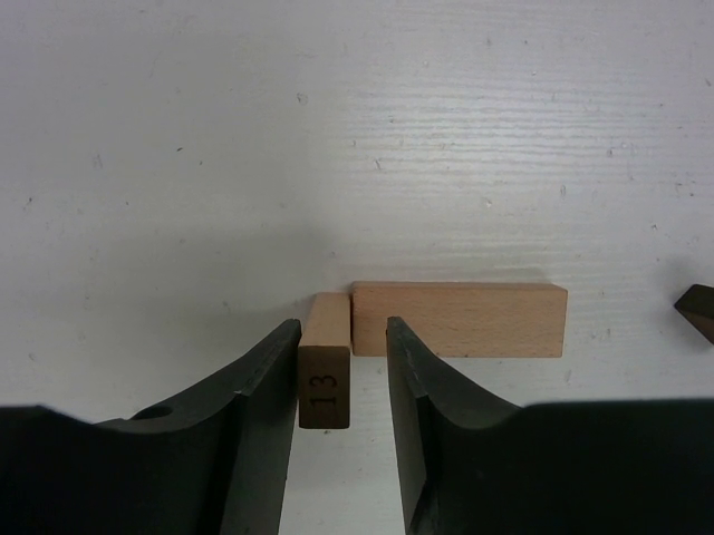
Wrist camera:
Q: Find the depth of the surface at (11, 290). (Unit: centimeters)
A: about 19.0 cm
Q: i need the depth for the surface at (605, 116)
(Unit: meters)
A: about 0.188 m
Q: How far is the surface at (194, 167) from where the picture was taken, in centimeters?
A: about 18.5 cm
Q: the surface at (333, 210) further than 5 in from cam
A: yes
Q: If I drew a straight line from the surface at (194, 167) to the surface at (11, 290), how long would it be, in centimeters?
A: about 9.7 cm
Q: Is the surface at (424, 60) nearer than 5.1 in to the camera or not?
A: no
